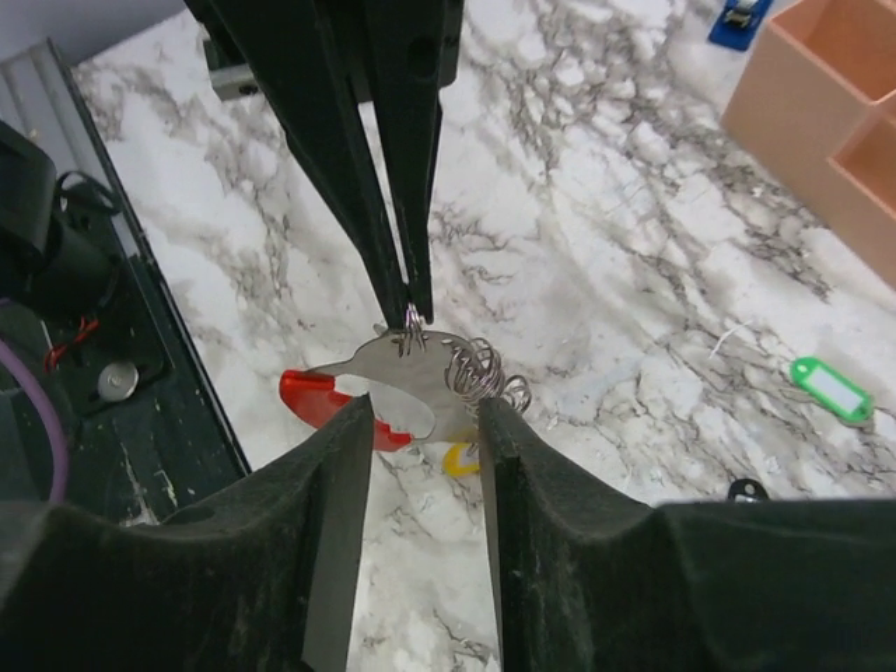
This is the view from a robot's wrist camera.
<question>Splitting the image with a vertical line between the red clip near (310, 395) and the yellow-tagged key near (462, 458), is the yellow-tagged key near (462, 458) in the left or right part?</question>
<answer>Right</answer>
<question>With only leftward moves allowed in the camera's view, which of the yellow-tagged key near (462, 458) or the red clip near (310, 395) should be moved to close the gap between them?</question>
<answer>The yellow-tagged key</answer>
<question>Suppose a person claims the yellow-tagged key near (462, 458) is farther from the lens than the red clip near (310, 395). Is that person wrong or right?</question>
<answer>Right</answer>
